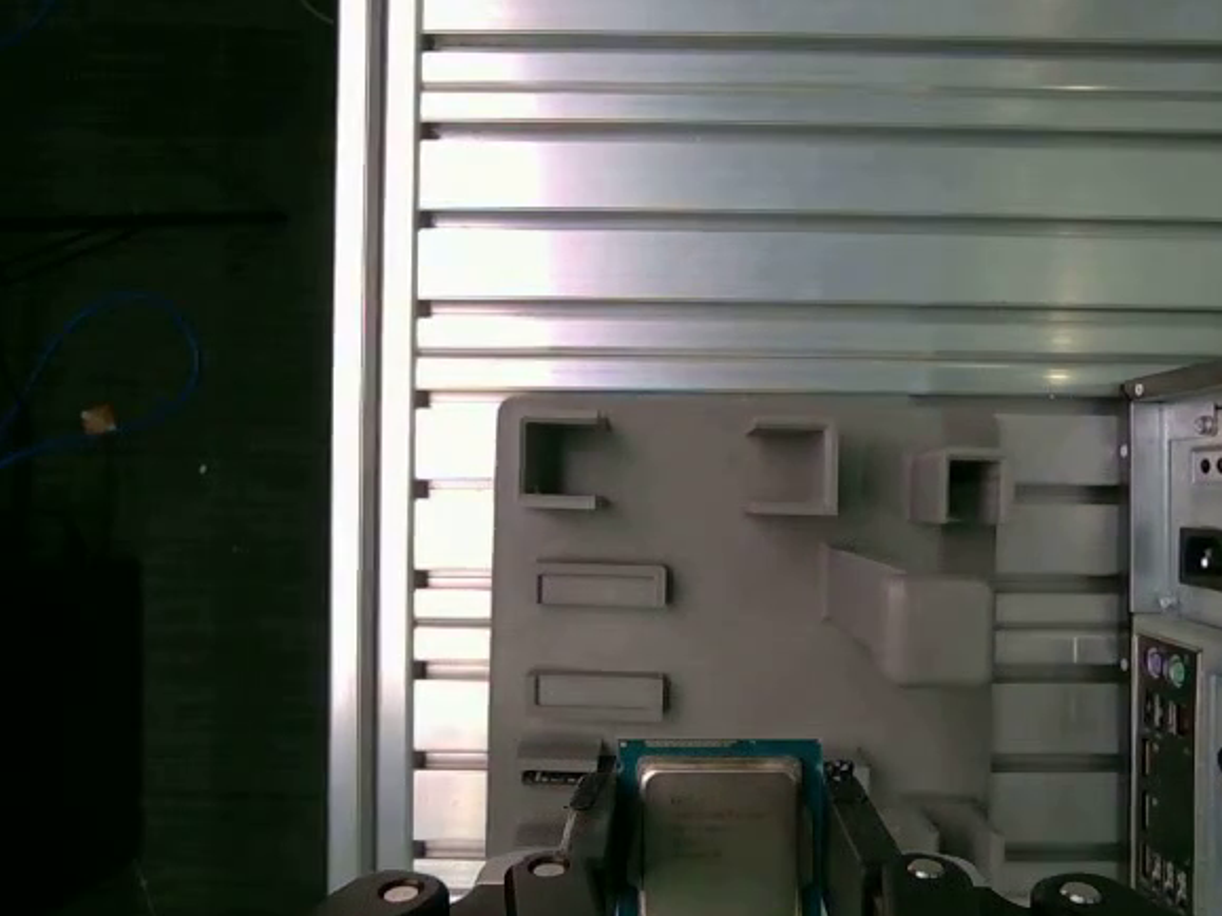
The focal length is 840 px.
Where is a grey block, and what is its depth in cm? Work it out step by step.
Position in the image: (921, 625)
Edges: (892, 678), (914, 575)
Span in pixels = √((914 - 892)² + (678 - 575)²) = 105 px
Real span ≈ 2.8 cm
Depth = focal length × real span / span in pixels = 840 × 2.8 / 105 = 22.4 cm
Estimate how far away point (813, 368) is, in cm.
36.9
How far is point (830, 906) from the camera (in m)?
0.137
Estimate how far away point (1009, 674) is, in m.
0.368
